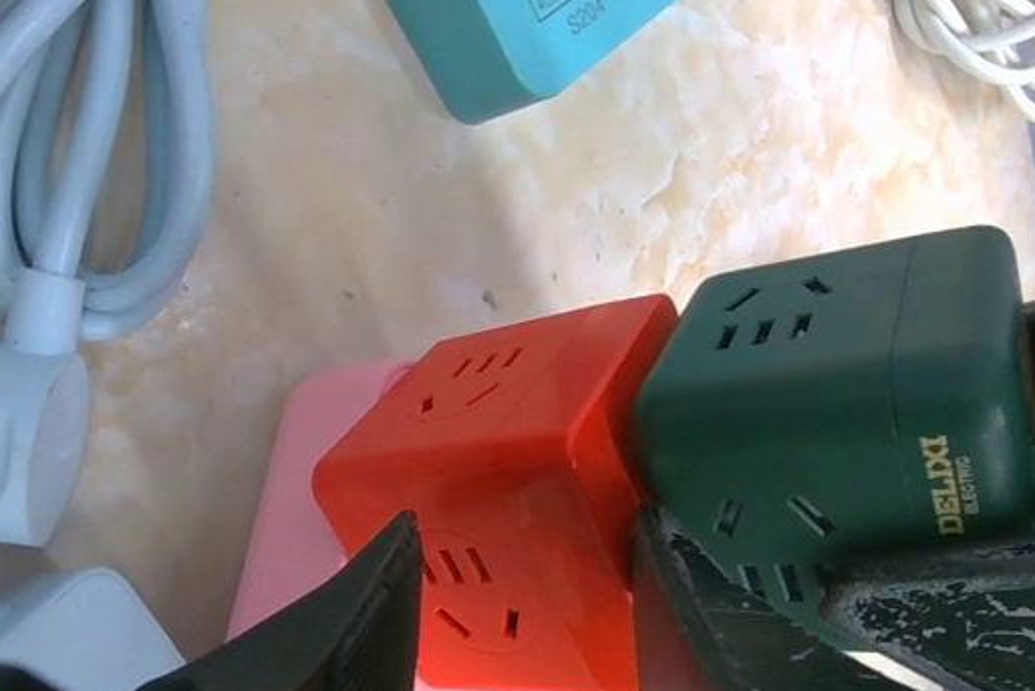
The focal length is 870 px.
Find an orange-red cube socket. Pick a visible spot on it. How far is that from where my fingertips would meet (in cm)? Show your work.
Where the fingertips would meet: at (528, 528), depth ≈ 14.9 cm
Orange-red cube socket: at (492, 444), depth ≈ 14.5 cm
Ahead = object depth - fingertip depth = 14.5 - 14.9 = -0.4 cm
Right of the fingertips ≈ -0.6 cm
Down from the fingertips ≈ -1.4 cm
Straight-line distance = √(ahead² + right² + down²) = √((-0.4)² + (-0.6)² + (-1.4)²) = 1.6 cm
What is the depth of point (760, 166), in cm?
32.4
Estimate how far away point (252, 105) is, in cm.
20.1
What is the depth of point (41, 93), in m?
0.163
